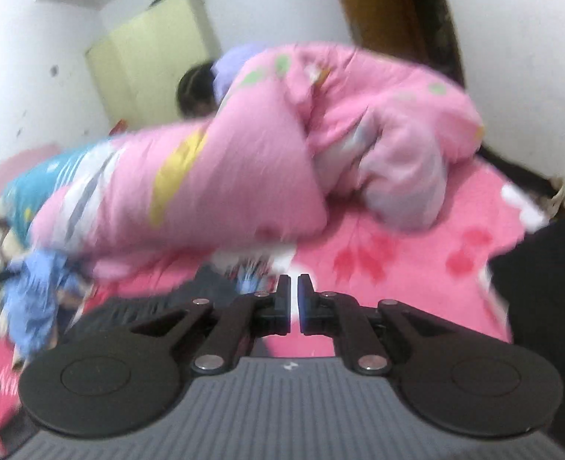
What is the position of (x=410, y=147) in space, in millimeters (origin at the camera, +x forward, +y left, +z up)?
(302, -157, 102)

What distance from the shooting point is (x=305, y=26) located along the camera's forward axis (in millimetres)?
1757

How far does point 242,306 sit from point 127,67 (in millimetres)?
2380

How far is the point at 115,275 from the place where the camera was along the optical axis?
529mm

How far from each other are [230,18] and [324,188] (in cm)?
224.0

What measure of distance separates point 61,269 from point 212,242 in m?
0.482

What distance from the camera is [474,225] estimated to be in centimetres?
33.9

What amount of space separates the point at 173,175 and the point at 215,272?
0.171 meters

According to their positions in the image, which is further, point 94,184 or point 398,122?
point 94,184

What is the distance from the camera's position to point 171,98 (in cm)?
177.4

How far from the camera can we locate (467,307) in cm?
24.3

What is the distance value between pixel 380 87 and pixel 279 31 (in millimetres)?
1988

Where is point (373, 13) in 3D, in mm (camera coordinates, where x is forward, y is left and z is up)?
(1339, -588, 1442)

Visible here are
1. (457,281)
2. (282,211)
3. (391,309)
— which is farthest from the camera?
(282,211)

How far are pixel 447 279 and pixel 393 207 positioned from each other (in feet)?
0.397

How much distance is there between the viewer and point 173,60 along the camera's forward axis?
163.5 centimetres

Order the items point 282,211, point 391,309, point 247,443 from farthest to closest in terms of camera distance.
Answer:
point 282,211, point 391,309, point 247,443

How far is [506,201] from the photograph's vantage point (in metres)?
0.348

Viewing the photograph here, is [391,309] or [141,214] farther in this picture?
[141,214]

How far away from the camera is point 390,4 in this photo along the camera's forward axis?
128.7 centimetres

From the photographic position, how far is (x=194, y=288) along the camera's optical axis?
424 millimetres

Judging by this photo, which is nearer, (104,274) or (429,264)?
(429,264)

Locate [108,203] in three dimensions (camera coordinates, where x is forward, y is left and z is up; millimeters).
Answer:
(464, 343, 52)
